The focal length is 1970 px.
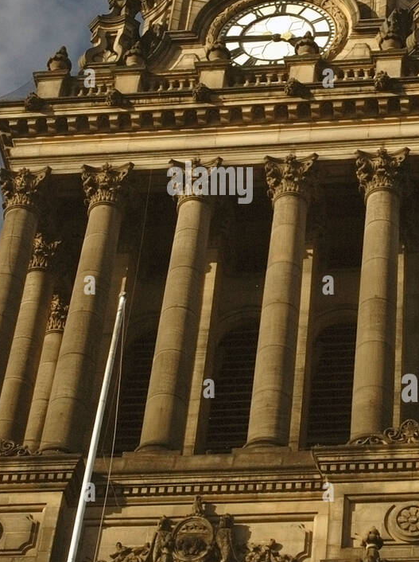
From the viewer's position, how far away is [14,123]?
150ft

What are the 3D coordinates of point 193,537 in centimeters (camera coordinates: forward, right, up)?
(3466, -28, -449)

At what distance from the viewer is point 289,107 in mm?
44743

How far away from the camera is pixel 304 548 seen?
34567 millimetres

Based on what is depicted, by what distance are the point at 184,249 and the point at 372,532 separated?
1420cm

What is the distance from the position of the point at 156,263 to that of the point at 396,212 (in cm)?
614

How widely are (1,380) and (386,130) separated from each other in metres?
10.5

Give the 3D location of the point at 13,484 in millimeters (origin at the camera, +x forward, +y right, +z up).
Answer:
(36258, -3599, -3721)

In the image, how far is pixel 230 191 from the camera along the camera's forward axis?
44147 mm

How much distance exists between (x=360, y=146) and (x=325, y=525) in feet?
39.2

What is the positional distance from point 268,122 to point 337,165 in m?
2.05

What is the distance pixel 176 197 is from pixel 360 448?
10639mm

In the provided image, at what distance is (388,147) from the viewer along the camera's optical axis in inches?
1720

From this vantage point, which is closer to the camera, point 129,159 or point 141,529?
point 141,529

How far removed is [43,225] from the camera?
146ft

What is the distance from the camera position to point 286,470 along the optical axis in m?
35.7

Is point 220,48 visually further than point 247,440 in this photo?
Yes

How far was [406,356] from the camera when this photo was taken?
4025 centimetres

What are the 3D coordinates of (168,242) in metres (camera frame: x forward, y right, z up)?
(45.40, -0.93, 0.89)

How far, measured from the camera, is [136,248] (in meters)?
44.8

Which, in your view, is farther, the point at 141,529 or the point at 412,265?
the point at 412,265
